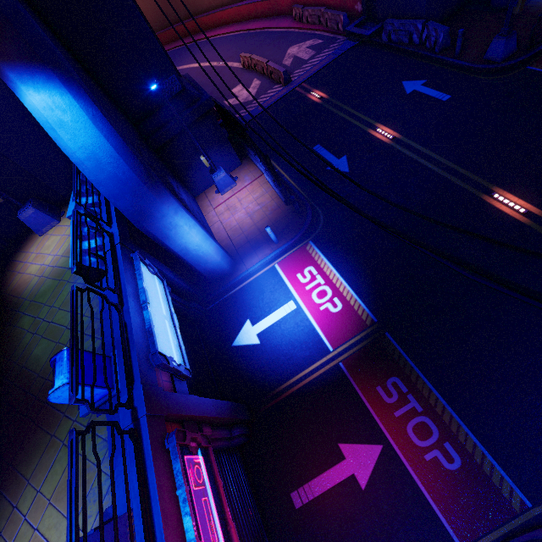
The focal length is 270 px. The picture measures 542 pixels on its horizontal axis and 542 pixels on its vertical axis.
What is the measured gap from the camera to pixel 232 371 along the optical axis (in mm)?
10086

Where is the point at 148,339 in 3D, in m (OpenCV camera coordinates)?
(-2.76, 1.54, 6.11)

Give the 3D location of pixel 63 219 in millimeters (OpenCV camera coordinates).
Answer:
(-8560, -2118, 11203)

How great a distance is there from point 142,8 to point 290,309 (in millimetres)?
42027

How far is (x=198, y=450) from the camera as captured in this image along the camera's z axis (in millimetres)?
5559

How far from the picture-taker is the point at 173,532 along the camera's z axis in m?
4.16

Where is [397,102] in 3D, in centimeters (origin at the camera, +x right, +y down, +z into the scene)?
(635, -847, 1359)

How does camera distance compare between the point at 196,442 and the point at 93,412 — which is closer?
the point at 93,412

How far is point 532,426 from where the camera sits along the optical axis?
6512mm

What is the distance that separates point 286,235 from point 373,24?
1650 centimetres

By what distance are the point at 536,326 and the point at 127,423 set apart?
10.3 meters

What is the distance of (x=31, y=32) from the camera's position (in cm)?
673

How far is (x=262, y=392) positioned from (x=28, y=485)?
6034 mm

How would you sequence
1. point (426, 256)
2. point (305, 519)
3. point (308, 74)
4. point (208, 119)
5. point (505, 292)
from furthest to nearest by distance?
point (308, 74), point (208, 119), point (426, 256), point (305, 519), point (505, 292)

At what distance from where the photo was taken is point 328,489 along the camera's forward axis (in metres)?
7.39

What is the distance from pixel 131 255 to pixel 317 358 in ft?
21.9

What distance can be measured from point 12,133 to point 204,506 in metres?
13.7

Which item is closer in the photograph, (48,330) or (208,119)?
(48,330)

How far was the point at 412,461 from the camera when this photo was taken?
23.1 ft

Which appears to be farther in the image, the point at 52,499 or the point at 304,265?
the point at 304,265

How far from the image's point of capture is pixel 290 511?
7.48m

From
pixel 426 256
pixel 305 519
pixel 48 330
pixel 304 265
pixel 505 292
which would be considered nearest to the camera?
pixel 505 292

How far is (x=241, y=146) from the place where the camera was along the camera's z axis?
1577 centimetres
